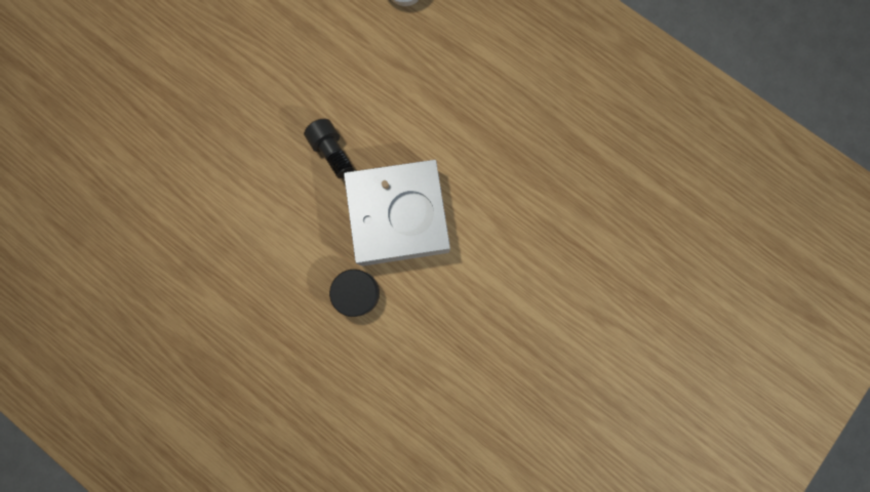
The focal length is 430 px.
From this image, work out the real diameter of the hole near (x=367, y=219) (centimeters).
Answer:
1
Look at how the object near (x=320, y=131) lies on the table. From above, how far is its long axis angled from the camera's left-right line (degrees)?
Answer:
58
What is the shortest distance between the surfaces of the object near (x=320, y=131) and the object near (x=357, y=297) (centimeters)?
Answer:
9
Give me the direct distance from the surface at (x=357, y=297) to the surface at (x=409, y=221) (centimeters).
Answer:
9
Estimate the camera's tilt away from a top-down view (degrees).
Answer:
8
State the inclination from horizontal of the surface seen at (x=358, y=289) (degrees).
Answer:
0
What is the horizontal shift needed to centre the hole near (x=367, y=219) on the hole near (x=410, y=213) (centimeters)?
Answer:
4
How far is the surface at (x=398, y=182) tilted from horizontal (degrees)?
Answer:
0
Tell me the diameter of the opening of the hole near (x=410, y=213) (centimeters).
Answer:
4
